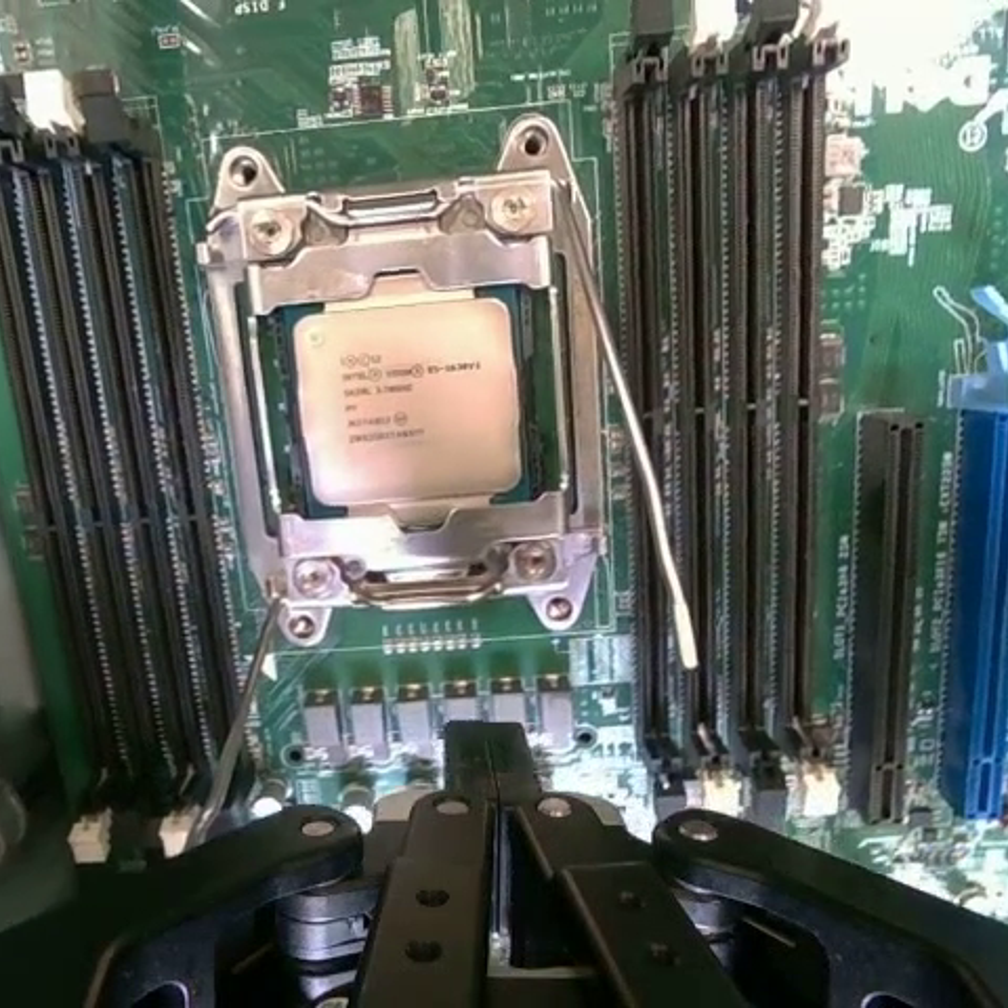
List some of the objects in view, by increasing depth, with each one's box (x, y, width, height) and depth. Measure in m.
black memory slot: [628, 84, 46, 674], 0.156 m
metal CPU socket bracket: [197, 116, 408, 529], 0.157 m
black memory slot: [743, 78, 38, 651], 0.157 m
black expansion slot: [846, 412, 78, 411], 0.158 m
black memory slot: [682, 78, 45, 680], 0.158 m
silver CPU processor: [197, 116, 408, 529], 0.161 m
black memory slot: [657, 78, 47, 651], 0.161 m
black memory slot: [13, 170, 134, 611], 0.161 m
black memory slot: [103, 155, 105, 614], 0.168 m
black memory slot: [775, 74, 38, 678], 0.178 m
black memory slot: [720, 71, 44, 681], 0.178 m
black memory slot: [132, 158, 105, 602], 0.185 m

